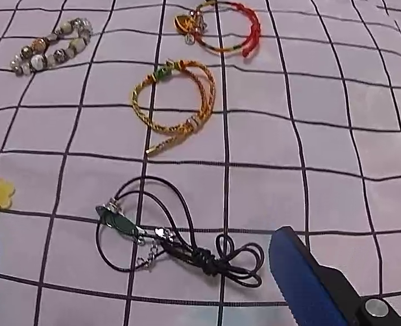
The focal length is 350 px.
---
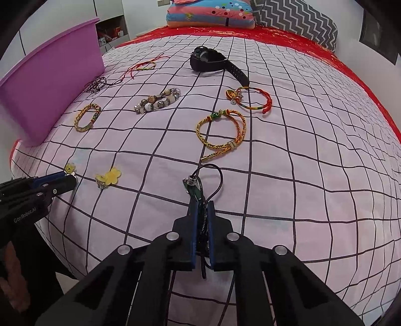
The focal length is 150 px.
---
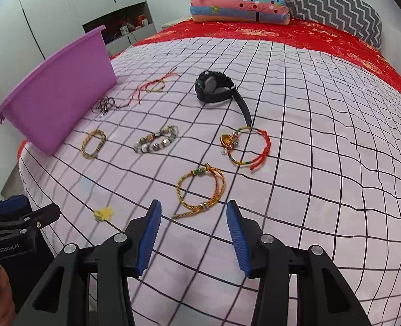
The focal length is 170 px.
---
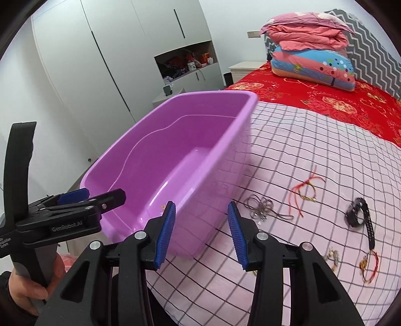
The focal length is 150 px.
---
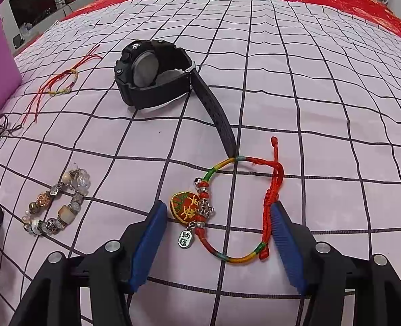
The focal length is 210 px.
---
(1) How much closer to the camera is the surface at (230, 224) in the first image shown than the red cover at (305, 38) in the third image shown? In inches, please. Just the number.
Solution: 15.3
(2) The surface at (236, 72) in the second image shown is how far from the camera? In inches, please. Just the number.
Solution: 9.2
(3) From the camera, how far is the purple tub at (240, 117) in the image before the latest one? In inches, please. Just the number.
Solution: 8.8
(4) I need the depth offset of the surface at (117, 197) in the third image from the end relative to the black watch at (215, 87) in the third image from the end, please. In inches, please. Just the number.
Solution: -3.5
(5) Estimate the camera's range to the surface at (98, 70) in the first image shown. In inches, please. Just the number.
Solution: 9.2
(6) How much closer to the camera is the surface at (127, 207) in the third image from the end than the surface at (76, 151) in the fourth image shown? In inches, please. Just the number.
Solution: 51.0
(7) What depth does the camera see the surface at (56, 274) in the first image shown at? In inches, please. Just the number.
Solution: 6.5
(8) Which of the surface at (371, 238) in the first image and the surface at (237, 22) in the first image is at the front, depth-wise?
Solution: surface at (371, 238) in the first image
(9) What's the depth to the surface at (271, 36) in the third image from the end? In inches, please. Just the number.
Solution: 22.9
